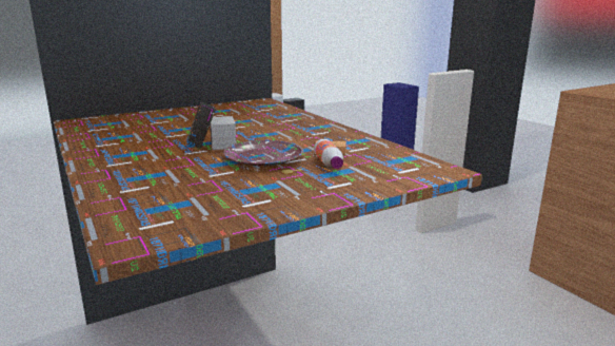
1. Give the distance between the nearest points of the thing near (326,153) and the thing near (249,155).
2.9 centimeters
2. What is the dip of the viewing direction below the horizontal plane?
20 deg
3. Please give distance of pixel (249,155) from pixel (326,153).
23.4 centimeters
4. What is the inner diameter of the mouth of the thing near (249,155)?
20.8 centimeters
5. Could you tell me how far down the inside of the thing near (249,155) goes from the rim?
1.6 centimeters
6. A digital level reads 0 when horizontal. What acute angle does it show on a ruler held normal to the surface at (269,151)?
88 deg
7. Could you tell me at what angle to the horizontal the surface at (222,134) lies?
90 deg
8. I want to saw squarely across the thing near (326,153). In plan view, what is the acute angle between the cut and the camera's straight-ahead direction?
76 deg
